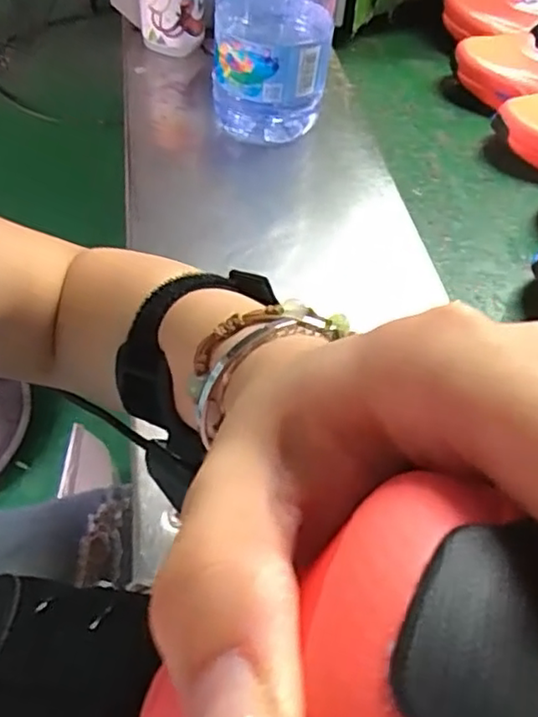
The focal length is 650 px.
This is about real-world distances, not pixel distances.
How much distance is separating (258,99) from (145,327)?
37.9 cm

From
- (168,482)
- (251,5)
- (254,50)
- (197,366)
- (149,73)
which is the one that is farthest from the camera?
(149,73)

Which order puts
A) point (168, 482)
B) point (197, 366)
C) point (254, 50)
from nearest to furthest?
point (197, 366)
point (168, 482)
point (254, 50)

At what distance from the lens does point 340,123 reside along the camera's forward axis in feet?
2.04

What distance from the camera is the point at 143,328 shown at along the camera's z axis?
0.24m

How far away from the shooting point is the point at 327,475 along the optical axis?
117mm

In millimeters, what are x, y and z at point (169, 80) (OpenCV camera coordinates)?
(-110, -306, 686)

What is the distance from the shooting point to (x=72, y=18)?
6.714 feet

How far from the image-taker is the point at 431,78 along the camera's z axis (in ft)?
2.42

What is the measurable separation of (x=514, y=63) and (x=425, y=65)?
4.27 inches

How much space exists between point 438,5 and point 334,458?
32.39 inches

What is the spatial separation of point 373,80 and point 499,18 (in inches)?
6.65

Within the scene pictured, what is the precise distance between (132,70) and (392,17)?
13.82 inches

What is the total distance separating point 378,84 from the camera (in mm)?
716

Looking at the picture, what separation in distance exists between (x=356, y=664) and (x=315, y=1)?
0.59 meters

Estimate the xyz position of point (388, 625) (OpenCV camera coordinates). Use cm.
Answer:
(1.3, 2.9, 7.6)

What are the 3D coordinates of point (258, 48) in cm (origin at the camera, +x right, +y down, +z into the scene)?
(-0.9, -25.6, 51.1)

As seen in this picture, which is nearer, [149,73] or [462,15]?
[149,73]

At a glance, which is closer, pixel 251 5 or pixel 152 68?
pixel 251 5

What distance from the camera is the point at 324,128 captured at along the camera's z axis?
24.56 inches

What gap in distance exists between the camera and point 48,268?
0.30m

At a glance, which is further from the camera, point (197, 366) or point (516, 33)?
point (516, 33)

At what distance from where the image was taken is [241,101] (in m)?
0.56
